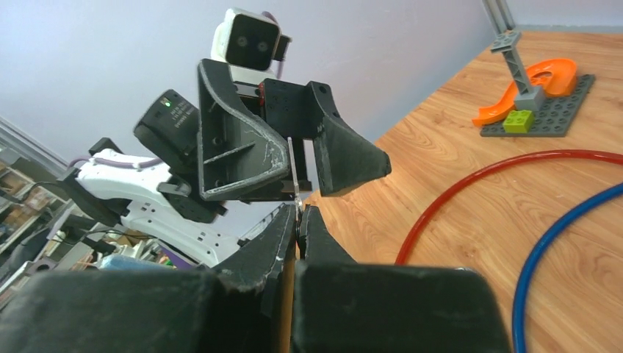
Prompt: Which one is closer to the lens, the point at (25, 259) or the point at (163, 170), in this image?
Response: the point at (163, 170)

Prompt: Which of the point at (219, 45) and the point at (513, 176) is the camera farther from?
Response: the point at (513, 176)

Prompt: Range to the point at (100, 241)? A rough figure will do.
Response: roughly 0.81 meters

